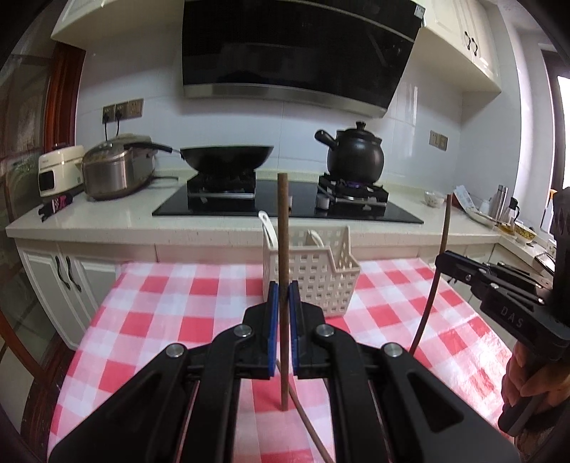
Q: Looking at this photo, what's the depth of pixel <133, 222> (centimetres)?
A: About 43.0 cm.
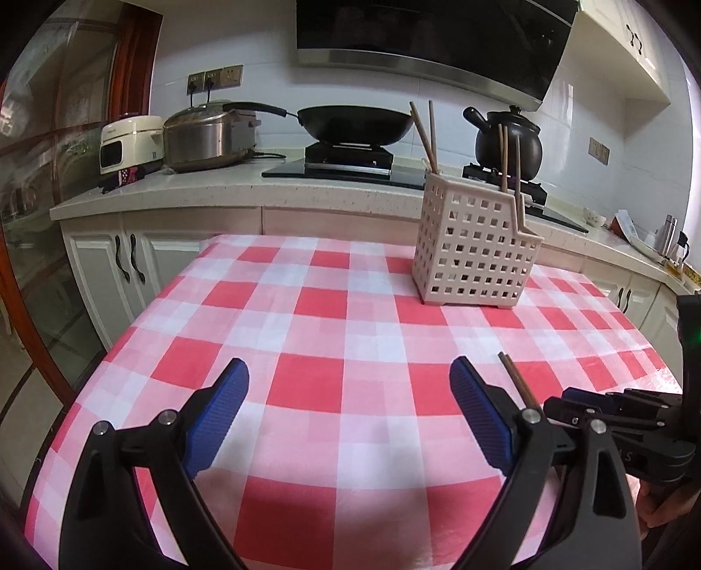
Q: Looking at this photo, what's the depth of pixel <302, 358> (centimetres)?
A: About 22.7 cm.
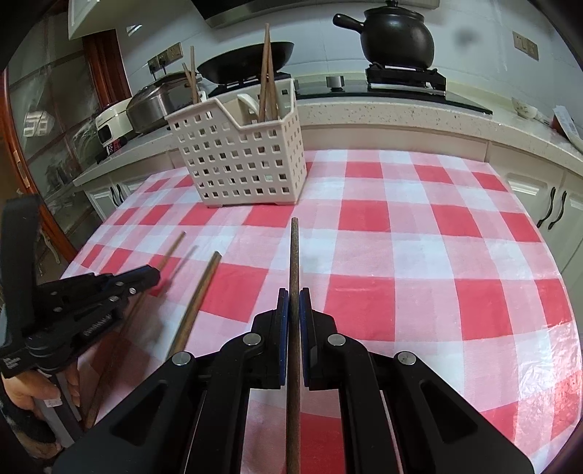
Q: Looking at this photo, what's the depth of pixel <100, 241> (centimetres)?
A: About 32.4 cm.
